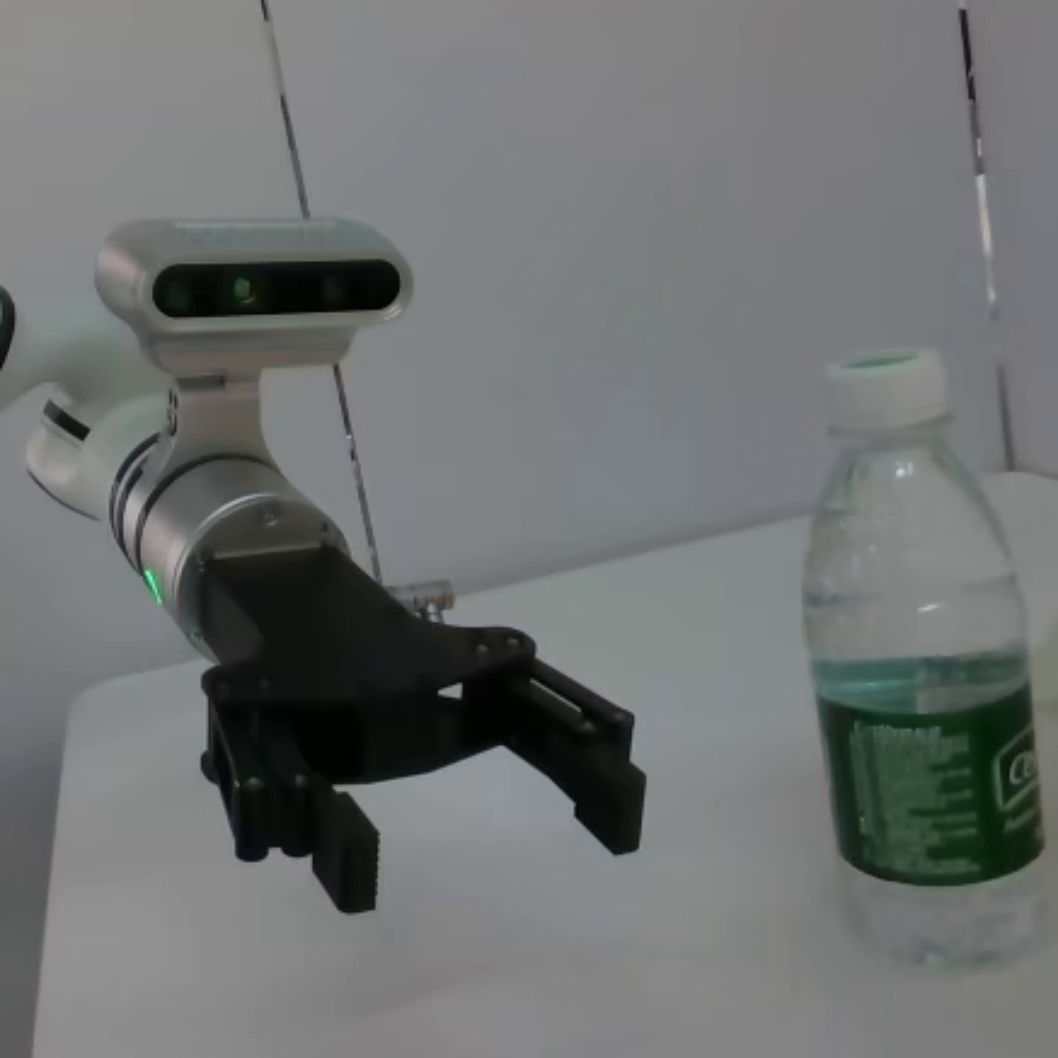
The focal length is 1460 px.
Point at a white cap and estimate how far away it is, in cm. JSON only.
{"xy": [887, 388], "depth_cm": 40.9}
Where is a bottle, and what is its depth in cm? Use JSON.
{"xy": [913, 611], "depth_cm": 41.0}
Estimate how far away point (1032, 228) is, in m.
0.877
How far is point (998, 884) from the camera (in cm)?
41.8
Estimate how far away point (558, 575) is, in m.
0.908
